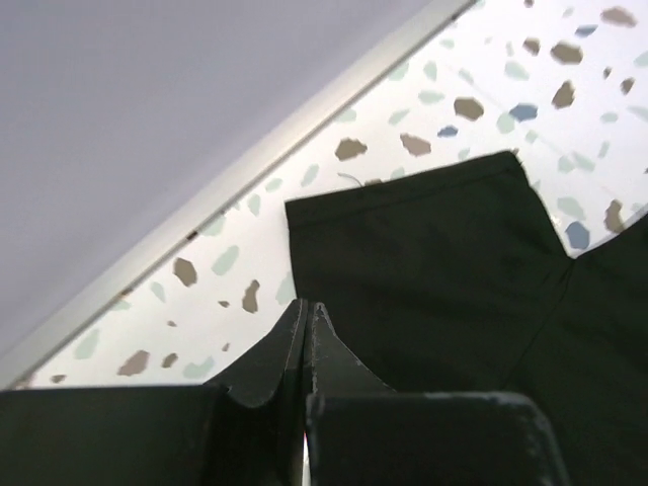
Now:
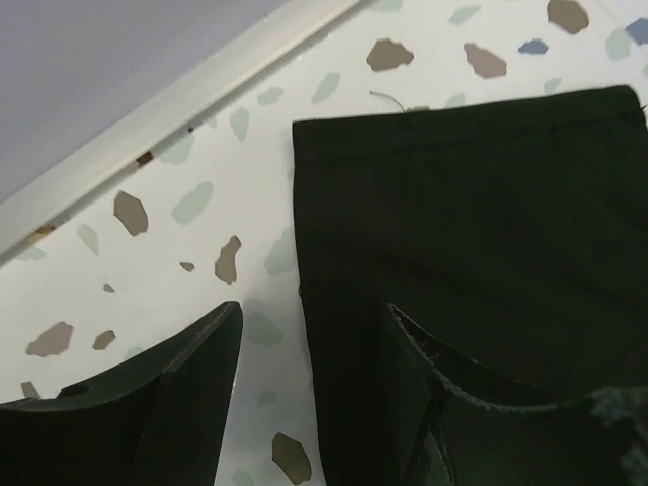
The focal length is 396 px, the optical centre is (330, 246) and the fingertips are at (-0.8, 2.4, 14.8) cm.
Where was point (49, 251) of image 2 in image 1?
[133, 302]
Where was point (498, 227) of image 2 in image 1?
[432, 254]
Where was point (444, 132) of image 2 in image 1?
[390, 194]
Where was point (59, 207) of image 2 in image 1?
[138, 273]
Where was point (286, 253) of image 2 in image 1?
[289, 288]
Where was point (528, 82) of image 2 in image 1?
[446, 154]
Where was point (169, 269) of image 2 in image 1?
[212, 307]
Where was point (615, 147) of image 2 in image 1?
[506, 191]
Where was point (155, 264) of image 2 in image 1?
[202, 305]
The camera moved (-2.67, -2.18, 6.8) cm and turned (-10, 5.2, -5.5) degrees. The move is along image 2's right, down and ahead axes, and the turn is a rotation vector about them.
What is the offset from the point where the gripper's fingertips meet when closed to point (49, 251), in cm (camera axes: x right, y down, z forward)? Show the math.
Same point in image 1: (133, 302)
Lens distortion: small
With the camera's turn undone = (133, 302) rotated by (10, -5.2, 5.5) degrees = (86, 212)
Parallax in y = 212 − 251 = -39 px
Pixels from centre = 212 − 246 = -34 px
Depth = (focal length × move down − pixels from centre × move ahead) ÷ parallax = (396 × (-2.18) − (-34) × 6.8) ÷ (-39) = (-863.28 − (-231.2)) ÷ (-39) = -632.08 ÷ (-39) = 16.2 cm
Right of the camera ≈ -11.7 cm
Down from the camera ≈ 0.2 cm
From the fingertips = (right, down, depth) − fingertips = (-11.7, 0.2, 16.2) − (-0.8, 2.4, 14.8) = (-10.9, -2.2, 1.4) cm
Would the fingertips close on that exact spot? no
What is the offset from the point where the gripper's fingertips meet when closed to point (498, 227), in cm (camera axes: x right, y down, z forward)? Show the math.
Same point in image 1: (432, 254)
Lens distortion: small
With the camera's turn undone = (432, 254) rotated by (10, -5.2, 5.5) degrees = (397, 193)
Parallax in x = 397 − 498 = -101 px
Pixels from centre = 397 − 330 = 67 px
Depth = (focal length × move right − pixels from centre × move ahead) ÷ parallax = (396 × (-2.67) − 67 × 6.8) ÷ (-101) = (-1057.32 − 455.6) ÷ (-101) = -1512.92 ÷ (-101) = 15.0 cm
Right of the camera = (x − centre x) × depth ÷ focal length = (498 − 330) × 15.0 ÷ 396 = 6.4 cm
Down from the camera = (y − centre y) × depth ÷ focal length = (227 − 246) × 15.0 ÷ 396 = -0.7 cm
From the fingertips = (right, down, depth) − fingertips = (6.4, -0.7, 15.0) − (-0.8, 2.4, 14.8) = (7.2, -3.1, 0.2) cm
Would the fingertips close on that exact spot? no
